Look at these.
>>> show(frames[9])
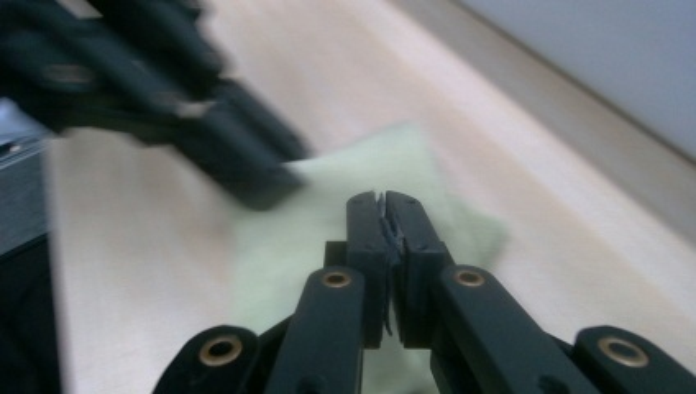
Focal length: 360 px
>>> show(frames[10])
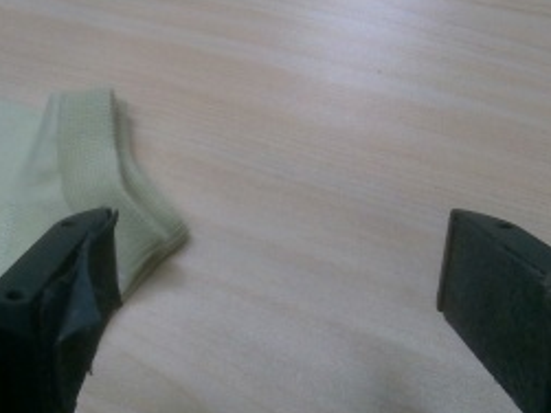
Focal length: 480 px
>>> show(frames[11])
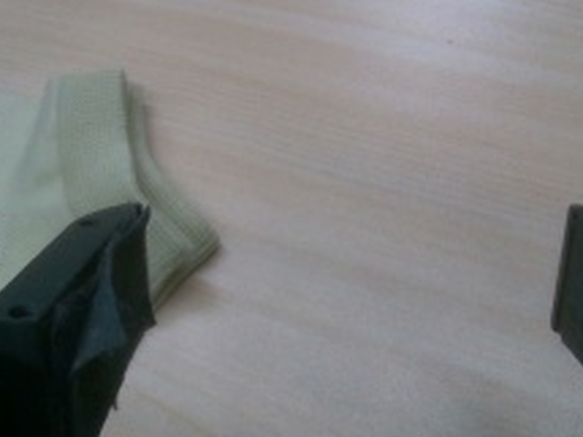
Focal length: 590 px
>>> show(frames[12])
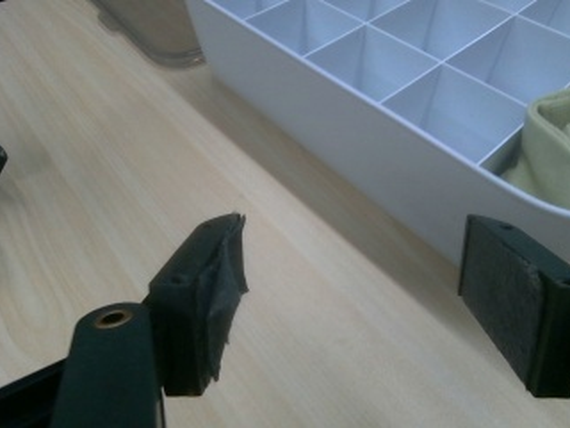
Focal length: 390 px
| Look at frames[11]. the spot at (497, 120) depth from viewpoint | 17 centimetres |
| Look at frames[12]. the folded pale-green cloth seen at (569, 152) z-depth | 15 centimetres |
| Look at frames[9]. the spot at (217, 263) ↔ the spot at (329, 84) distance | 11 centimetres |
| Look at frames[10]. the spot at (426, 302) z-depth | 14 centimetres |
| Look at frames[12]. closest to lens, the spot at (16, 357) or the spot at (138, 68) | The spot at (16, 357) |
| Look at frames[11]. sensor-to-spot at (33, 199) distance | 17 centimetres |
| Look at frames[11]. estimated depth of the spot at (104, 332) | 8 centimetres |
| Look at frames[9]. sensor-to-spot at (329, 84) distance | 19 centimetres |
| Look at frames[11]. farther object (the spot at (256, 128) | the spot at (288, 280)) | The spot at (256, 128) |
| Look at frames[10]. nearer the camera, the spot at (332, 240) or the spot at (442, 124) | The spot at (332, 240) |
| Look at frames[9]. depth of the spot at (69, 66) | 9 centimetres |
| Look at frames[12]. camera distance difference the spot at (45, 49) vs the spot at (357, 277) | 16 centimetres |
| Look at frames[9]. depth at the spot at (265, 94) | 19 centimetres |
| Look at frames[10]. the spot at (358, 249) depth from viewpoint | 15 centimetres |
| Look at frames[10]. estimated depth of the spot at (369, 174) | 16 centimetres |
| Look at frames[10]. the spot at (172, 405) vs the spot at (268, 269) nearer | The spot at (172, 405) |
